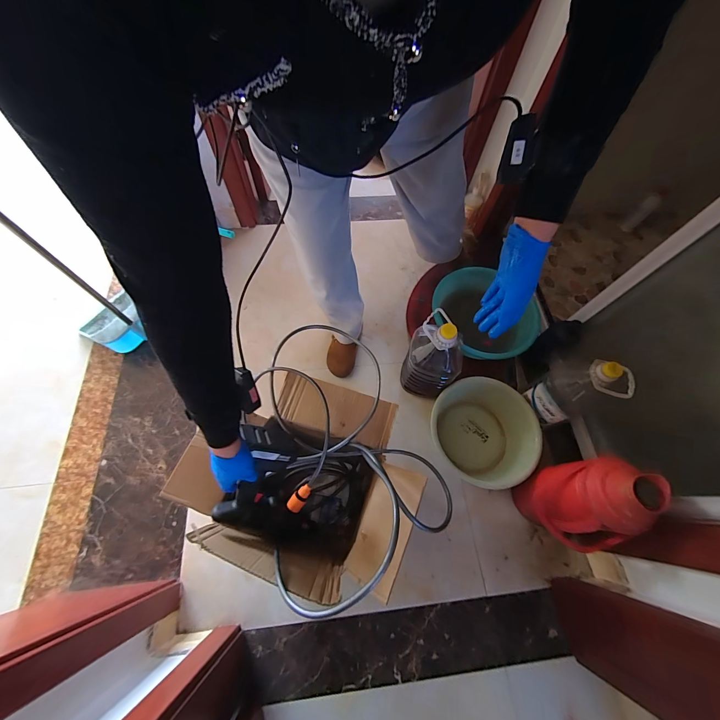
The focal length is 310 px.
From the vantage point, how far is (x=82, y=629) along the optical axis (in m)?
0.505

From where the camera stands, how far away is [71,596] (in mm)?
756

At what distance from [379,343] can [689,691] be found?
1029 millimetres

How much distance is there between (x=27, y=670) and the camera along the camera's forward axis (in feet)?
1.349

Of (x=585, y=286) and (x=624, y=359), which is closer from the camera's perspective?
(x=624, y=359)

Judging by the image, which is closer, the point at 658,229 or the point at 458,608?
the point at 458,608

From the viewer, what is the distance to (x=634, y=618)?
0.701m

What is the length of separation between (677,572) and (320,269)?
981 millimetres

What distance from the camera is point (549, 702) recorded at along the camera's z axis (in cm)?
74.7

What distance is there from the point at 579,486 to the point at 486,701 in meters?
0.599

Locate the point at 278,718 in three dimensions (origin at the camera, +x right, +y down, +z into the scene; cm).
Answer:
(-18.4, 81.4, 70.2)

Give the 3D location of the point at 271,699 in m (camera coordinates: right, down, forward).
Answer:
(-0.204, 0.784, 0.715)

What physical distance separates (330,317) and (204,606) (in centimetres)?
82.4

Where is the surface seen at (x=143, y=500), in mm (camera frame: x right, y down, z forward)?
(-612, 398, 876)

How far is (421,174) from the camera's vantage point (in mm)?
659

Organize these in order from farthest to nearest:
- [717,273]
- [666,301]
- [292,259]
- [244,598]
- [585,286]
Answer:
1. [585,286]
2. [292,259]
3. [244,598]
4. [666,301]
5. [717,273]

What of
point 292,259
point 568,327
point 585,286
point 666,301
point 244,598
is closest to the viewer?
point 666,301

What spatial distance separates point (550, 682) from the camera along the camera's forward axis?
76.0cm

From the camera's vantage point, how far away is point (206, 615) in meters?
0.776

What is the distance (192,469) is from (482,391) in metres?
0.840

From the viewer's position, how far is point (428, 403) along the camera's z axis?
1.017m

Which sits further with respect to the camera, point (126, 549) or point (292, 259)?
point (292, 259)

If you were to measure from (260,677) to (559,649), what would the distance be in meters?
0.735
